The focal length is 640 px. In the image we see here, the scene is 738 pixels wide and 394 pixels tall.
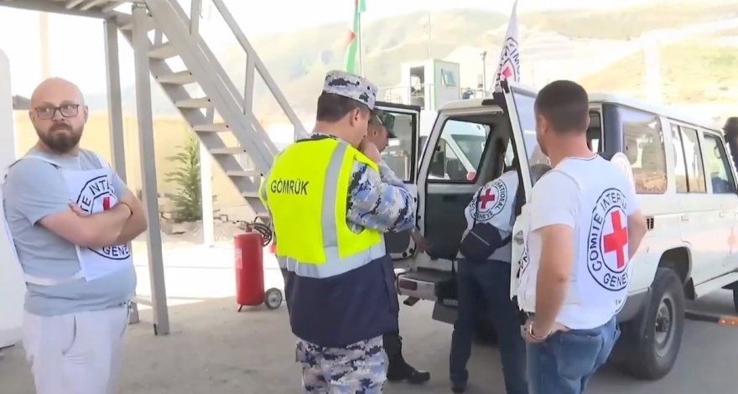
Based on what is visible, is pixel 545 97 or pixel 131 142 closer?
pixel 545 97

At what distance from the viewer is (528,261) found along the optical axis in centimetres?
218

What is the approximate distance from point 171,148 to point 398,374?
1387 cm

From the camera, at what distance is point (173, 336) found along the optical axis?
575 cm

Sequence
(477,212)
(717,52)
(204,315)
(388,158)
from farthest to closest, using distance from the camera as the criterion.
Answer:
(717,52) → (204,315) → (388,158) → (477,212)

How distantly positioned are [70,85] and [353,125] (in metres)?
1.17

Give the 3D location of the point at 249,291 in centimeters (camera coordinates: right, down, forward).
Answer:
(-124, 98, 662)

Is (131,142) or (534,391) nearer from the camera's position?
(534,391)

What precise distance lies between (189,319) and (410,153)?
2926mm

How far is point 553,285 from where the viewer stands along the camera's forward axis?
6.60 feet

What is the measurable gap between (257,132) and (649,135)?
3.37 meters

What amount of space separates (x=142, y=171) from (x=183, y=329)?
4.98 ft

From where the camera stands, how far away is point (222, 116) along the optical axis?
19.2 feet

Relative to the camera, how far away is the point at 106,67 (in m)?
6.04

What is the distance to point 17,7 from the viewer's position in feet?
17.6

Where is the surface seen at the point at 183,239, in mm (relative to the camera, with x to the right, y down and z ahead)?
(-4205, 959, 14484)

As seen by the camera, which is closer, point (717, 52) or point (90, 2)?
point (90, 2)

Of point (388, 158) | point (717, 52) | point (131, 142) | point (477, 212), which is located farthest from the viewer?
point (717, 52)

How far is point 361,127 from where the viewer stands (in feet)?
7.49

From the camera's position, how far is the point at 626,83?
190 feet

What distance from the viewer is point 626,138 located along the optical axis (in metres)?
3.92

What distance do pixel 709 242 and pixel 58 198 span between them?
454 centimetres

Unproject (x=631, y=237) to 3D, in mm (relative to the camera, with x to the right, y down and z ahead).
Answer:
(996, 155, 2432)
